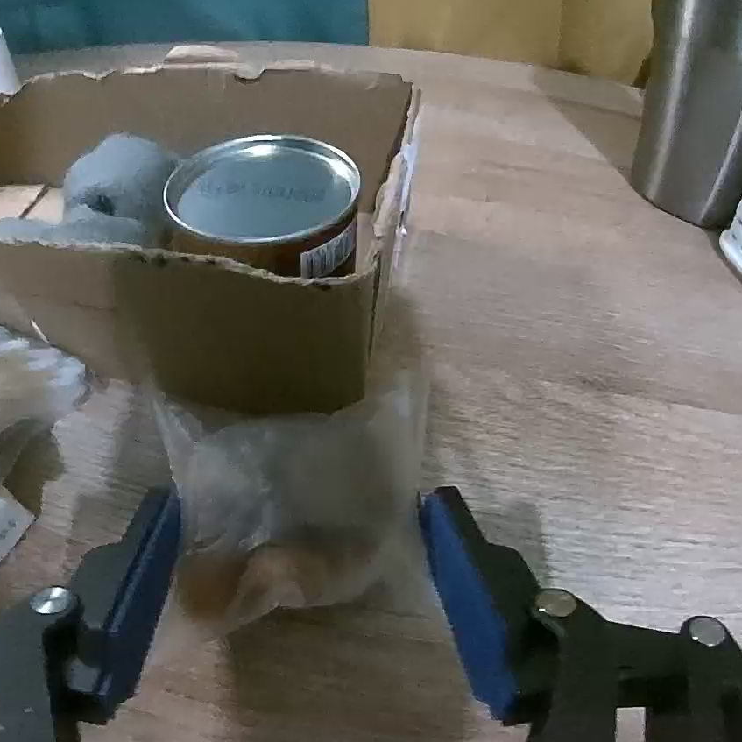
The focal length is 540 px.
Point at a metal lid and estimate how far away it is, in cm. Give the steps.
Position in the image: (263, 187)
Opposite edges: (165, 204), (359, 174)
Size in pixels = √((359 - 165)² + (204 - 174)²) = 196 px
Physical size ≈ 5.3 cm
Distance from the camera = focal length · physical size / size in pixels = 540 · 5.3 / 196 = 14.6 cm
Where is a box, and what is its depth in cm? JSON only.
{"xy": [223, 333], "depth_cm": 13.9}
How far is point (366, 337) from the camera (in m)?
0.135
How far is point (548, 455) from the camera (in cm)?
15.6
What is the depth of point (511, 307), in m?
0.198
